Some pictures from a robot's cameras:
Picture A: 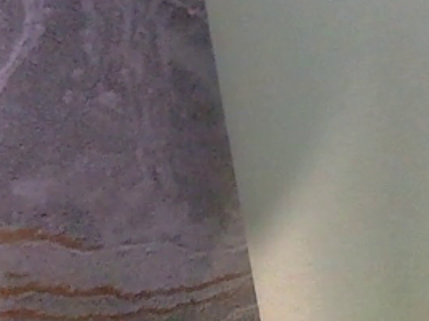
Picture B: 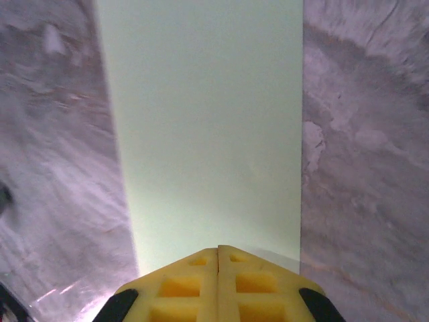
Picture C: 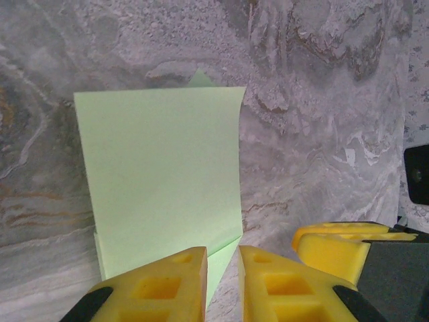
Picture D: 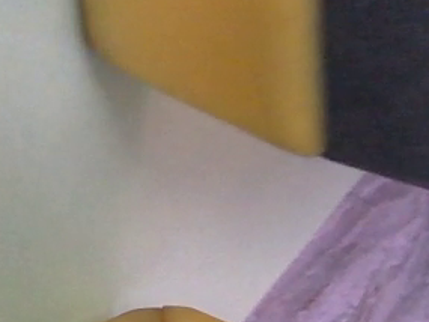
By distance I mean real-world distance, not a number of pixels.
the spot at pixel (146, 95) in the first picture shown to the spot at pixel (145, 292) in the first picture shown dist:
28 mm
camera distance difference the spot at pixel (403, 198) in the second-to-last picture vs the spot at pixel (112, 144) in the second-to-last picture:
423 mm
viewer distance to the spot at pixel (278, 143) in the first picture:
85 mm
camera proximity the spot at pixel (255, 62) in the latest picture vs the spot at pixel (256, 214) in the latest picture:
The spot at pixel (255, 62) in the latest picture
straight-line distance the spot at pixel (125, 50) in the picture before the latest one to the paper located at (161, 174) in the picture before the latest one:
59 mm
